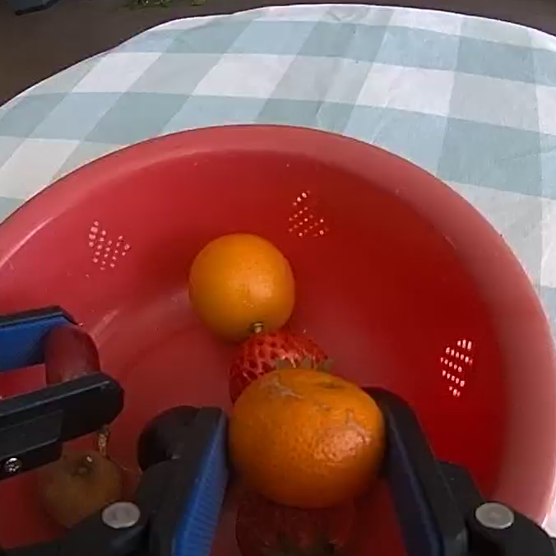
<question>Sweeping your eyes across from the right edge, would the red bowl at (419, 303) be seen after or before the midpoint?</question>
<answer>Before.</answer>
<question>If you slide a sheet of paper down over the printed photo from its top edge, which of the strawberry at (268, 352) or the dark fruit at (282, 541) gets hidden first?</question>
<answer>The strawberry.</answer>
